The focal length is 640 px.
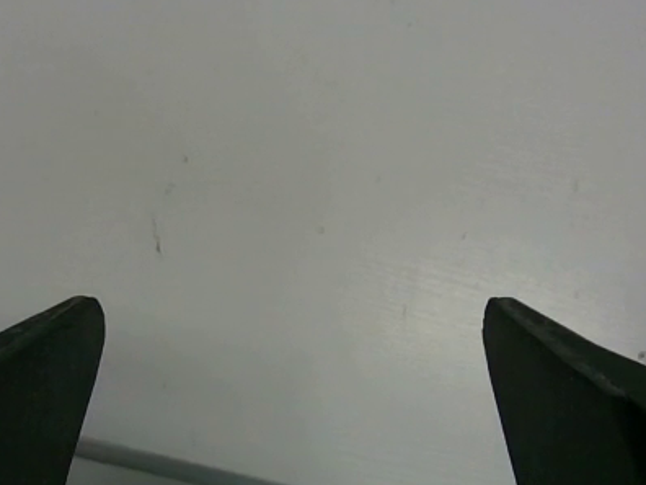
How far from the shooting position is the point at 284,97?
39.0cm

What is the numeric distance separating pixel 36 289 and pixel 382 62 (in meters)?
0.247

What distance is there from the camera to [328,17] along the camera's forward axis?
15.73 inches

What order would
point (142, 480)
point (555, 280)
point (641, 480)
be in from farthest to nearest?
point (555, 280) > point (142, 480) > point (641, 480)

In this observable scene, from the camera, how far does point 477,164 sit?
0.391 meters

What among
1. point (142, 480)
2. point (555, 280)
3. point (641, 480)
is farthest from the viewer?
point (555, 280)

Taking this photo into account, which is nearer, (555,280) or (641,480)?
(641,480)

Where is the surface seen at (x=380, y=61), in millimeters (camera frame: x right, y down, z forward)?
(36, -113, 397)

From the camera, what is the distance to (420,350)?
14.61 inches

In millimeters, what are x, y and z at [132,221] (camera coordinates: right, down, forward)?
(-112, -12, 373)

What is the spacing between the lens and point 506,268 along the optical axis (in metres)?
0.382

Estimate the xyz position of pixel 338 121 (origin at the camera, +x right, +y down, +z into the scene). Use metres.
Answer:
(0.009, -0.073, 0.389)

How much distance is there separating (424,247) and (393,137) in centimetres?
6.9

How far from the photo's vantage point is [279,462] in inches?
14.07

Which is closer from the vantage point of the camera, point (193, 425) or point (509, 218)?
point (193, 425)

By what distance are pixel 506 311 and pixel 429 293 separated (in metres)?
0.243

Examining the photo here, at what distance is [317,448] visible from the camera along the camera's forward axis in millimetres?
360

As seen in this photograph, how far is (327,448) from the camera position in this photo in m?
0.360

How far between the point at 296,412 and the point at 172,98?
0.200 m

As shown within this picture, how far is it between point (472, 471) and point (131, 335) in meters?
0.209

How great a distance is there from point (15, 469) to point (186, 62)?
12.57 inches

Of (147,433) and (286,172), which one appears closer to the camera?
(147,433)

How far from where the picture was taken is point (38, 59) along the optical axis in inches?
15.13
